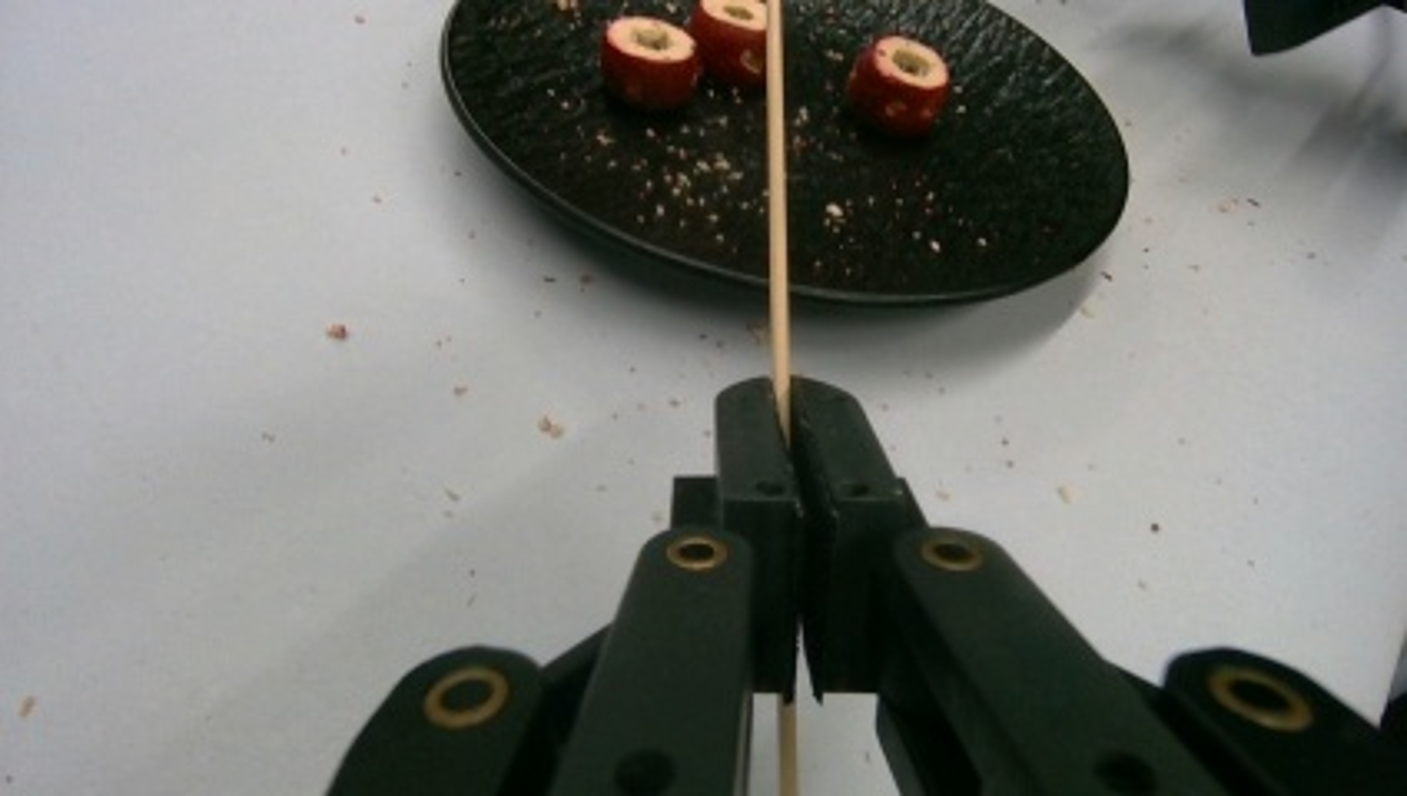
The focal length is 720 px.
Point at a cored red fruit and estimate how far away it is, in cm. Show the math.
Position in the image: (897, 91)
Edge pixels: (855, 71), (943, 101)
Apparent size = √((943 − 855)² + (101 − 71)²) = 93 px
Actual size ≈ 2.8 cm
Distance = focal length × actual size ÷ apparent size = 720 × 2.8 ÷ 93 = 21.7 cm
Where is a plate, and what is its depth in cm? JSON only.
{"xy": [940, 220], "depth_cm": 19.9}
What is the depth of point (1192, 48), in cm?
33.5
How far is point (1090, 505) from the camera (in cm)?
16.2
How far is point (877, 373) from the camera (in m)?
0.178
